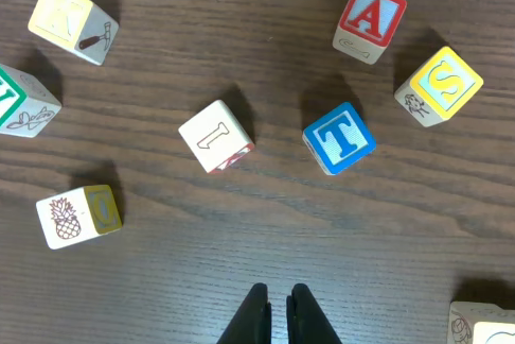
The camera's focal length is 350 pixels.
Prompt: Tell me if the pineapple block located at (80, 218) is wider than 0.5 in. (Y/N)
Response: Y

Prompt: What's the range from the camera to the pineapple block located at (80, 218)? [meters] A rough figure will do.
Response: 0.20 m

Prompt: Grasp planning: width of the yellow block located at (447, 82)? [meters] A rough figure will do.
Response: 0.03 m

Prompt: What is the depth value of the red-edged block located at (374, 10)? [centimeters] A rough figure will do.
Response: 19 cm

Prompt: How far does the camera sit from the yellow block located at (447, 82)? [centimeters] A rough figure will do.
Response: 19 cm

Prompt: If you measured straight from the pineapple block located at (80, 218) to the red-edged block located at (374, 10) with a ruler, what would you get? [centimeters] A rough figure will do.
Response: 20 cm

